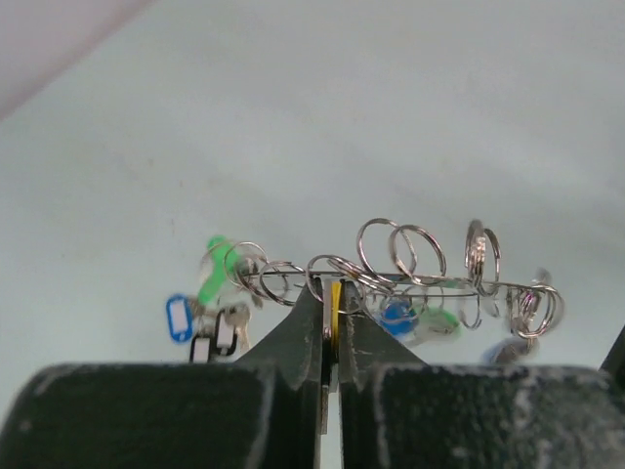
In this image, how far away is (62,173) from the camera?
50.4 centimetres

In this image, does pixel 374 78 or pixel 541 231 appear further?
pixel 374 78

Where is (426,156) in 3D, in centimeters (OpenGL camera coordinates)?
(12.9, 8.8, -46.9)

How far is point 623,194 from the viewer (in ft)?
1.417

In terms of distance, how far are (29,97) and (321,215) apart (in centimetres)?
41.2

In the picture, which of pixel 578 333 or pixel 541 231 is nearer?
pixel 578 333

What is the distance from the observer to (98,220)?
47.7cm

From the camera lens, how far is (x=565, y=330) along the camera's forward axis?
38.8 centimetres

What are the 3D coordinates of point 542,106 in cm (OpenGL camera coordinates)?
(27.3, 15.2, -48.0)

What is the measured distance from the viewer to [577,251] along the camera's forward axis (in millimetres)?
415

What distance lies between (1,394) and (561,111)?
0.663 meters

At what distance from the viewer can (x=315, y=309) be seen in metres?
0.110

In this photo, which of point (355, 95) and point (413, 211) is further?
point (355, 95)

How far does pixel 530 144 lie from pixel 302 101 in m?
0.272

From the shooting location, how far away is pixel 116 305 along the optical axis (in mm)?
439

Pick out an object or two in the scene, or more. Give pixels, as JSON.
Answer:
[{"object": "keyring", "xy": [409, 285]}]

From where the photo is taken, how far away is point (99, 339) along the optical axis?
42.8 cm

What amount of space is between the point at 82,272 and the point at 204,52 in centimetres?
31.0
